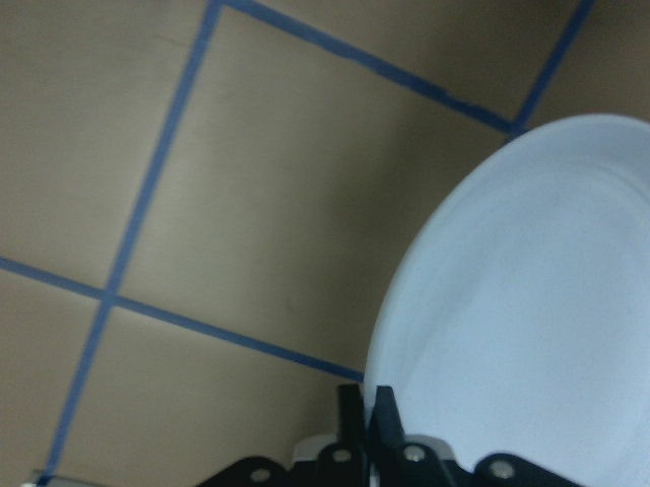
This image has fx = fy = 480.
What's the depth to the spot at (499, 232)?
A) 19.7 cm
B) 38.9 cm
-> A
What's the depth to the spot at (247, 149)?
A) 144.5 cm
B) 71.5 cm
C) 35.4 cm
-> C
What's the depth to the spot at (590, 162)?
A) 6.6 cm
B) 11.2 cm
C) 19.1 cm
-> C
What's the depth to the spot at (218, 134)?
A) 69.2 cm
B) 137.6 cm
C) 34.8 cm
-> C
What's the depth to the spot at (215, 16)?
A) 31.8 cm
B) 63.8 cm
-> A
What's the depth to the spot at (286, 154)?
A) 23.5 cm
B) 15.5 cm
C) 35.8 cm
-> C
